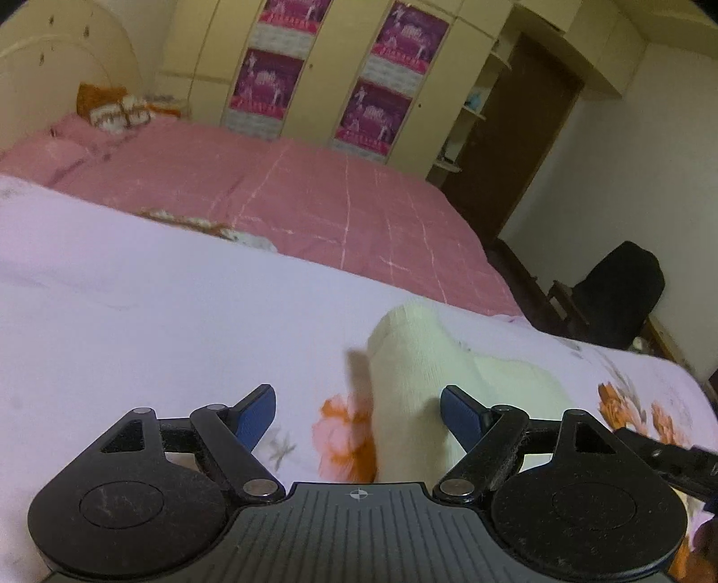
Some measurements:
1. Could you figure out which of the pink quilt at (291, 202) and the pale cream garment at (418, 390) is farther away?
pink quilt
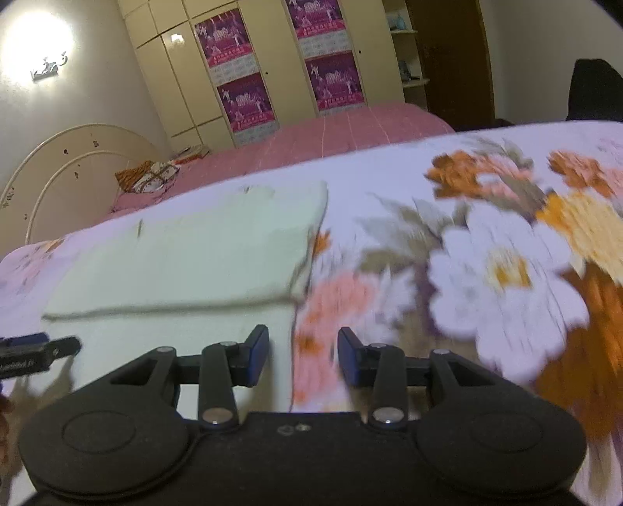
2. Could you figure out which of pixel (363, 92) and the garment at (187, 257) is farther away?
pixel (363, 92)
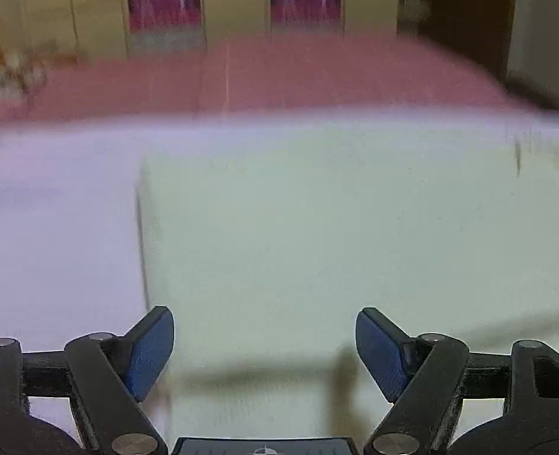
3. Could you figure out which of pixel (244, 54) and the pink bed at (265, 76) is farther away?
pixel (244, 54)
